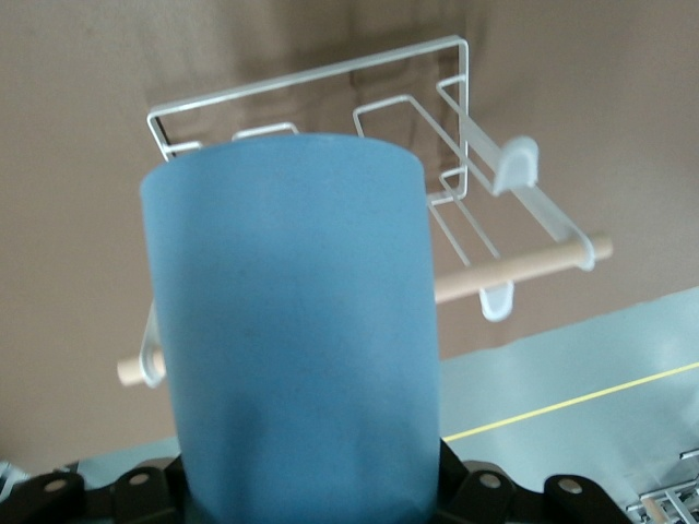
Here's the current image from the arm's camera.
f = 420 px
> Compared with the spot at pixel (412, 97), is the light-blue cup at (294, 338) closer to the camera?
yes
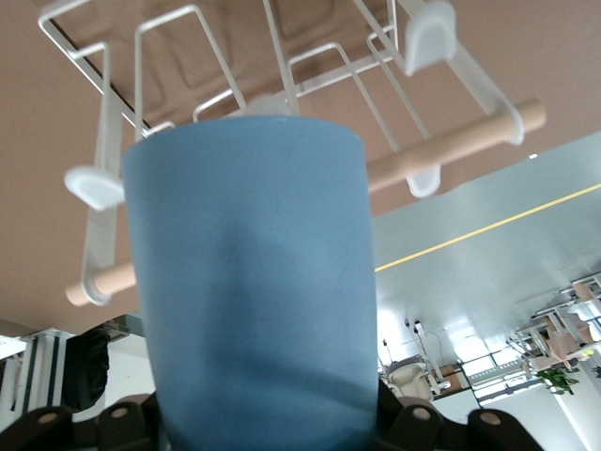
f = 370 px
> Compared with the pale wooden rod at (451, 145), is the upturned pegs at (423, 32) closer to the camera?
yes
